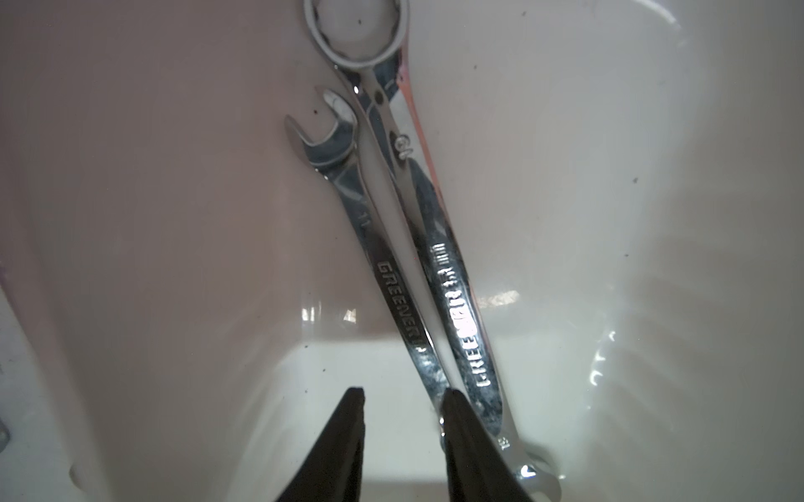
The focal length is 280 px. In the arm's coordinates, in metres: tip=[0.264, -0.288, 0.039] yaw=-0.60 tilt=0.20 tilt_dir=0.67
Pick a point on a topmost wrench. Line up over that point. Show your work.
Topmost wrench: pixel (375, 77)
Going straight down, the gripper lands at: (398, 355)
Offset right in the picture ≈ -0.007 m
Offset up in the picture ≈ 0.097 m
Picture right, in the arm's axes = (cos(yaw), sin(yaw)) = (cos(-0.60), sin(-0.60)) = (0.825, -0.565)
Picture up, in the arm's axes = (-sin(yaw), cos(yaw)) = (0.565, 0.825)
Move = offset right × picture right + offset up × picture up = -0.007 × (0.825, -0.565) + 0.097 × (0.565, 0.825) = (0.049, 0.084) m
Target = tip + move = (0.264, -0.288) + (0.049, 0.084) = (0.313, -0.204) m
Length of the move = √(0.049² + 0.084²) = 0.097 m
Lined up before the move (within 0.02 m)? 0.097 ≥ 0.02, so no
